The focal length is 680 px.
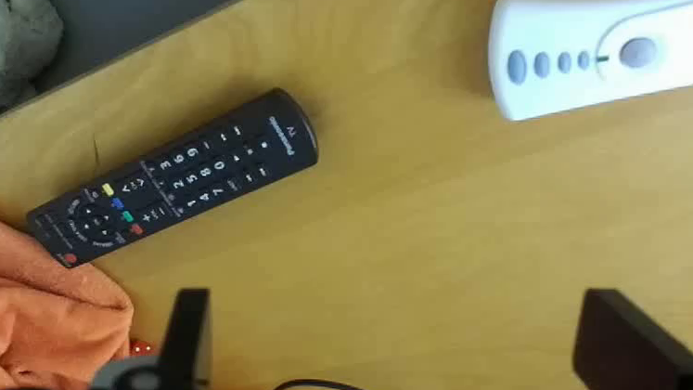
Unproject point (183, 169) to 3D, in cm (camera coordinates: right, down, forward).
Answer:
(-10.0, -1.6, 40.9)

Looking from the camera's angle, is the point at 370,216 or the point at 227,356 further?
the point at 227,356

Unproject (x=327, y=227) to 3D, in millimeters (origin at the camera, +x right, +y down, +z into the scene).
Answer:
(-13, 21, 447)

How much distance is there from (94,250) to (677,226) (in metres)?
0.364

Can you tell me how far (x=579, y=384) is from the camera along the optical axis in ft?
1.594

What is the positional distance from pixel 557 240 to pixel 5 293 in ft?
1.223

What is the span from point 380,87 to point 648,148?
0.487ft

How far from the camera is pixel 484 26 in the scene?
374 millimetres

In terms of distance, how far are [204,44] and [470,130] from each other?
0.161m

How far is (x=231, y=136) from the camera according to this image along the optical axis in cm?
39.3

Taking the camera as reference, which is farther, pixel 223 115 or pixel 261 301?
pixel 261 301

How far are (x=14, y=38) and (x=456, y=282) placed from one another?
1.509 feet

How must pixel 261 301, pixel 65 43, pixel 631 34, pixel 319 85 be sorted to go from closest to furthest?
1. pixel 631 34
2. pixel 319 85
3. pixel 261 301
4. pixel 65 43

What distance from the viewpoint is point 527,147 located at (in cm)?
40.5

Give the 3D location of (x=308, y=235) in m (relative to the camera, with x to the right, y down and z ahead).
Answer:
(-0.026, 0.027, 0.452)

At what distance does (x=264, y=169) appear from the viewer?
1.313ft

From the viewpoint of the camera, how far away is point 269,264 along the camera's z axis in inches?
18.44

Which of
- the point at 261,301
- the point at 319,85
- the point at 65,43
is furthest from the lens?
the point at 65,43

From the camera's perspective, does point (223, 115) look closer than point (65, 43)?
Yes

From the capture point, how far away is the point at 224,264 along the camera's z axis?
473 mm

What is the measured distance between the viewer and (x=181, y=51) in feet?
1.308

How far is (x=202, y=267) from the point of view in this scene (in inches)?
18.76
